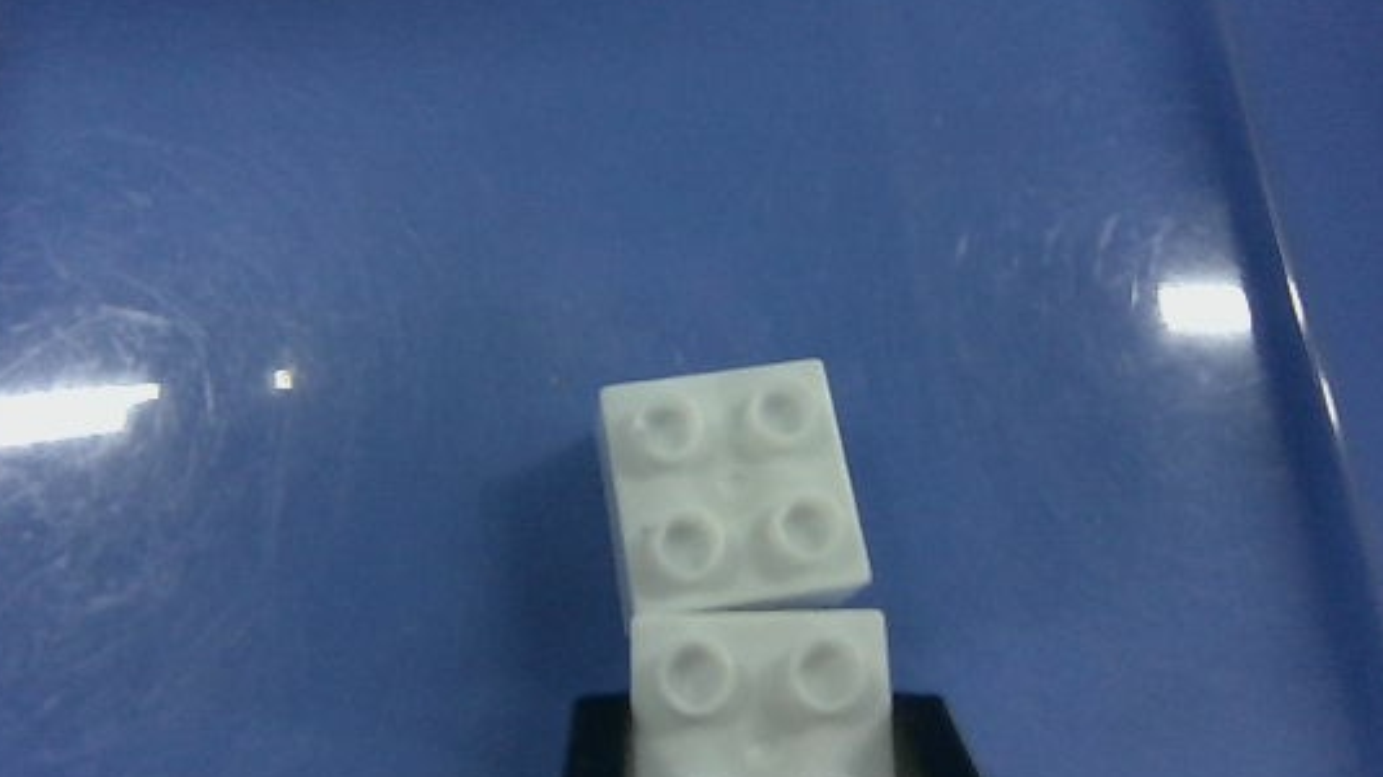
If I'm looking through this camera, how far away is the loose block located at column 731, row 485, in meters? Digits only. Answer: 0.161
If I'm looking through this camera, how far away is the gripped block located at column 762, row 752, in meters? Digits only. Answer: 0.143
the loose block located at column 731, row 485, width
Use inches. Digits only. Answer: 1.3
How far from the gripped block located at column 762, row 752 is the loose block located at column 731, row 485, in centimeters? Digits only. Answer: 3.5
